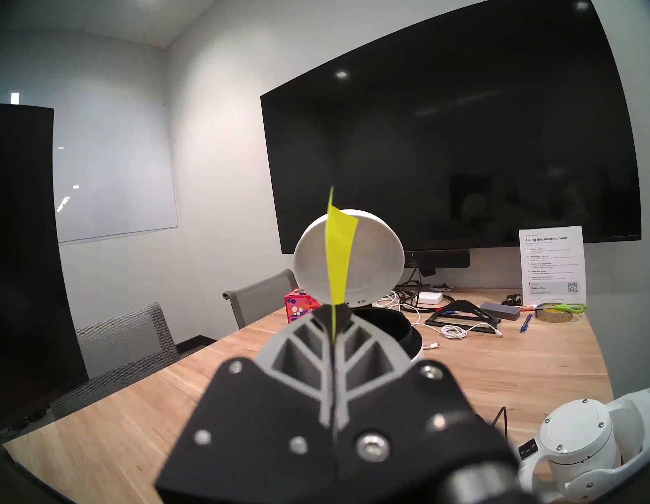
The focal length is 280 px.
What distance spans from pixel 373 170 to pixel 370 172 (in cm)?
1.6

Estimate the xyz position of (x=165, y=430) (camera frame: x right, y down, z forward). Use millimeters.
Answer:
(-345, 386, 534)

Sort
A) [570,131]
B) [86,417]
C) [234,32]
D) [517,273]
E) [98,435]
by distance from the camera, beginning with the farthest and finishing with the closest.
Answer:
[234,32] → [517,273] → [570,131] → [86,417] → [98,435]

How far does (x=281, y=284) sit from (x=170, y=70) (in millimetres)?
2477

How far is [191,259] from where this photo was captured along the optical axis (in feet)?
8.39

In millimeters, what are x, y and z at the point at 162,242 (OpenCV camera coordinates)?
(-1503, -83, 2444)

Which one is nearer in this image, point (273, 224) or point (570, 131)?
point (570, 131)

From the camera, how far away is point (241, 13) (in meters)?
1.70

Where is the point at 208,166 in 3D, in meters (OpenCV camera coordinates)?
(-0.949, -0.691, 2.160)

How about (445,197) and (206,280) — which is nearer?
(445,197)

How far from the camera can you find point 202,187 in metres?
2.26

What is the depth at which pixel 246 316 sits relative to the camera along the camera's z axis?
1.19 metres

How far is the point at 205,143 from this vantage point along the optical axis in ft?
7.00

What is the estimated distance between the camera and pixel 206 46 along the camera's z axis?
77.80 inches

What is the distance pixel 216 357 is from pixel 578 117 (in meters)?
1.45

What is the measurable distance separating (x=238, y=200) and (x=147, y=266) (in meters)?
1.11

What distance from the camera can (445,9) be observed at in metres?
0.99

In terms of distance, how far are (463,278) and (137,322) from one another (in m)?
1.32

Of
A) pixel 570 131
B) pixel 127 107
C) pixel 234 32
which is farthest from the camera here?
pixel 127 107

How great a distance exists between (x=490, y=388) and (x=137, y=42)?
354.1 cm

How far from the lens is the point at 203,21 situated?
195.2 centimetres

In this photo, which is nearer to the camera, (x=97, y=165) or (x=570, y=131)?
(x=570, y=131)

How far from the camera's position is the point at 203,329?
2.68 m
